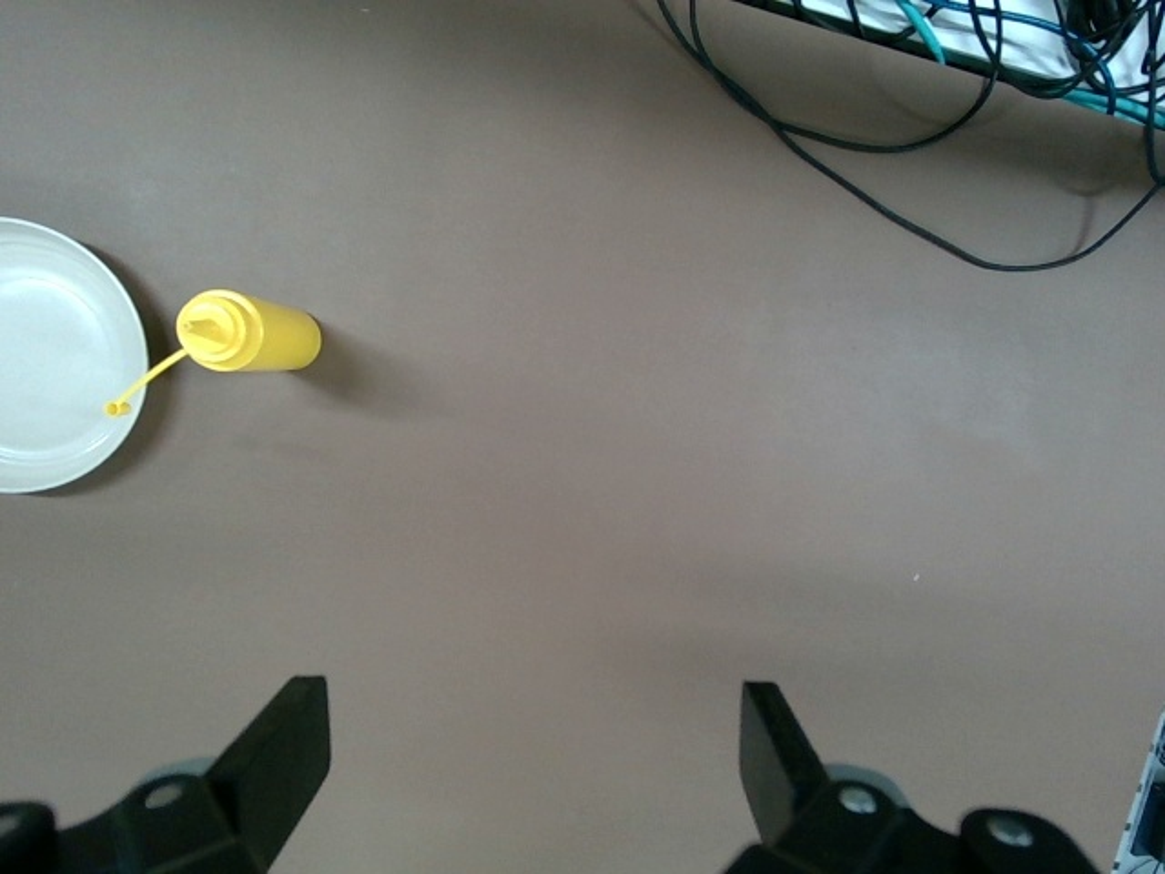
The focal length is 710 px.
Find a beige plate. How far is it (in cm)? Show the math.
Position in the image: (46, 355)
Opposite edges: (74, 241), (74, 479)
Apparent span = 479 - 241 = 238 px
Real span ~ 17.4 cm
Depth = focal length * real span / apparent span = 710 * 17.4 / 238 = 51.9 cm
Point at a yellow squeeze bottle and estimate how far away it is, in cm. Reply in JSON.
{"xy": [252, 332], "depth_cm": 41.8}
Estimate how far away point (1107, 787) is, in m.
0.65
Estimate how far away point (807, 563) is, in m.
0.60
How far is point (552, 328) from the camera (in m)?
0.56
